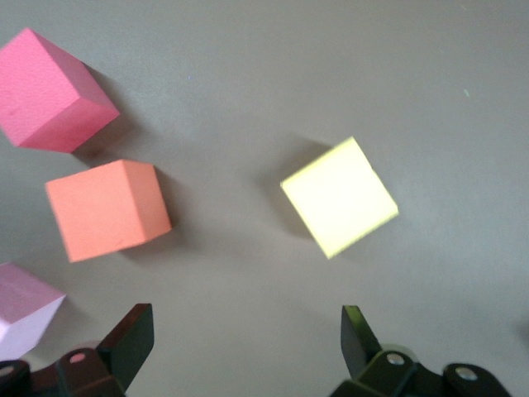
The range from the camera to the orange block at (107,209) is 23.3cm.
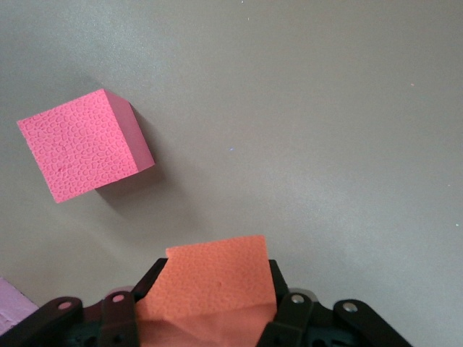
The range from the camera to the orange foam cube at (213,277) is 12.0cm.
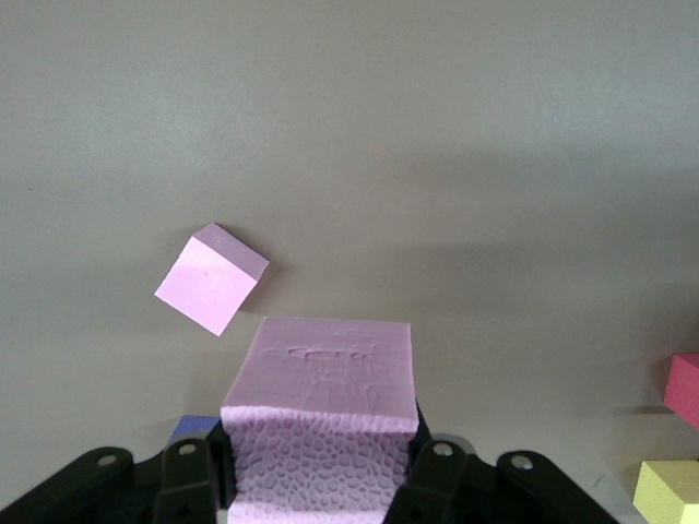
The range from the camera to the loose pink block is 33.5cm.
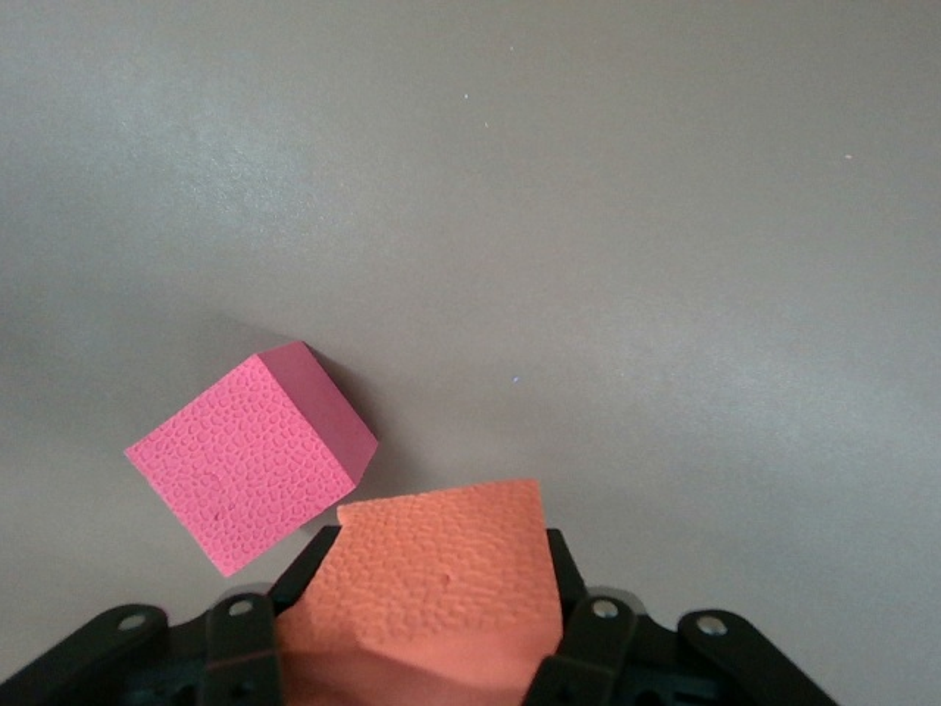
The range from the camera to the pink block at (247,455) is 20.2cm.
